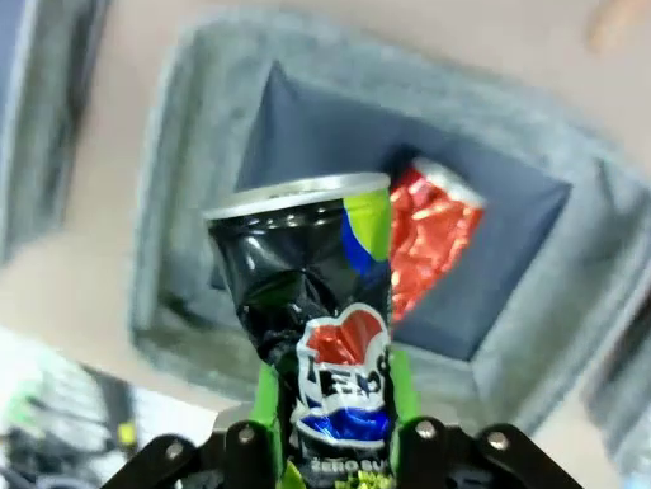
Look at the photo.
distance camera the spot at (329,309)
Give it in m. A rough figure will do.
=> 0.12 m
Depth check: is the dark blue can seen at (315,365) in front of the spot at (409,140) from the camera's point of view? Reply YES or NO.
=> YES
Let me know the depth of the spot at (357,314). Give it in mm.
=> 118 mm
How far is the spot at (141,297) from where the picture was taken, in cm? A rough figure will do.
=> 26 cm
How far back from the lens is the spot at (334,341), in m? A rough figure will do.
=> 0.12 m
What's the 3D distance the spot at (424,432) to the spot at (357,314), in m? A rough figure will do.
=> 0.03 m
